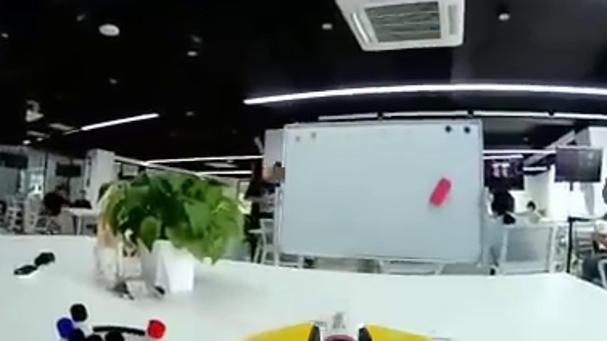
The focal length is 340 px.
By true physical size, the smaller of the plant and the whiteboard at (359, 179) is the plant.
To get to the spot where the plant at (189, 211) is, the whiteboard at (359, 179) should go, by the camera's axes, 44.6 cm to the left, 6.0 cm down and 77.0 cm back.
